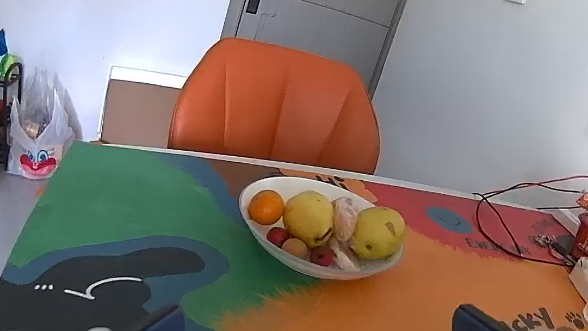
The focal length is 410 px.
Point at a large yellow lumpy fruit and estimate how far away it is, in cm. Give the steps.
Location: (308, 215)
Edge pixels: (286, 202), (331, 231)
Size in pixels = √((331 - 286)² + (231 - 202)²) = 54 px
Actual size ≈ 6.2 cm
Distance from the camera = focal length · actual size / size in pixels = 410 · 6.2 / 54 = 47.1 cm
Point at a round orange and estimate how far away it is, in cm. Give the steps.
Location: (266, 206)
Edge pixels: (248, 207), (283, 207)
Size in pixels = 283 - 248 = 35 px
Actual size ≈ 4.0 cm
Distance from the camera = focal length · actual size / size in pixels = 410 · 4.0 / 35 = 46.9 cm
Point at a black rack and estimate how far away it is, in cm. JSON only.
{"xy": [15, 75], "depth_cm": 141.4}
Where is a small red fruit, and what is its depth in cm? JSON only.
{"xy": [278, 235], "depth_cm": 44.3}
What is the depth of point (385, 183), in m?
0.754
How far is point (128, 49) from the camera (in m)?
1.660
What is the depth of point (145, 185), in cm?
49.2
